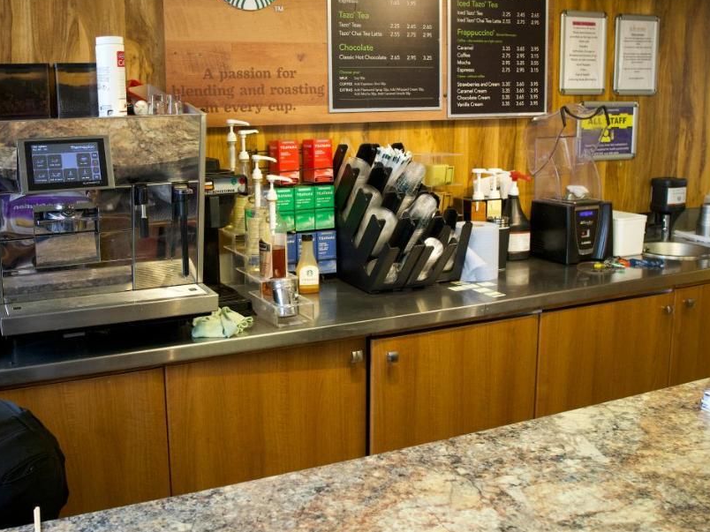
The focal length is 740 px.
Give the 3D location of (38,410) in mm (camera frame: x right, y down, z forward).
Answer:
(-854, 392, 1952)

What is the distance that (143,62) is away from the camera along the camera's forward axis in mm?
2521

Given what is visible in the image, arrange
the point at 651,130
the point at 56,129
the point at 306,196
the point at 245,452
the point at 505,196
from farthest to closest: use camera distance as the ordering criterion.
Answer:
the point at 651,130 → the point at 505,196 → the point at 306,196 → the point at 245,452 → the point at 56,129

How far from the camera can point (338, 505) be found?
1.22m

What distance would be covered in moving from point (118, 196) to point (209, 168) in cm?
50

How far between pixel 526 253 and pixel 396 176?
0.87 meters

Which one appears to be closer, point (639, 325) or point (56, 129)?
point (56, 129)

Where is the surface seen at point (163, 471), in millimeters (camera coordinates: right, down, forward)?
(-555, 596, 2136)

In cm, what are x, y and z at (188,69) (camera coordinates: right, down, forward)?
(-59, -70, 257)

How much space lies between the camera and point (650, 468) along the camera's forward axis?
1381 mm

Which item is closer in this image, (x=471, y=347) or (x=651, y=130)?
(x=471, y=347)

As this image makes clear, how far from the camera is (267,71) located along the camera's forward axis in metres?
2.72

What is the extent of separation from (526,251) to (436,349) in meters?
0.95

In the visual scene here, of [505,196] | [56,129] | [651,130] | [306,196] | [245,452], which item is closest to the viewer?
[56,129]

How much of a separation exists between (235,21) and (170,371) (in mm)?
1307

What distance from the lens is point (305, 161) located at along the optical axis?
9.07 feet

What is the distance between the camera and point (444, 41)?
309 centimetres

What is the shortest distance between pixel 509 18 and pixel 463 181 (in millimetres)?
724

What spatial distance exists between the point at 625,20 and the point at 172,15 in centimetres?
217

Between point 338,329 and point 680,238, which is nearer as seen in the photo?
point 338,329

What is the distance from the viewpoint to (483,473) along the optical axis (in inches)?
52.8

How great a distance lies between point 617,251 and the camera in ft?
10.8

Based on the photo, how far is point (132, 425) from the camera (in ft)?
6.79
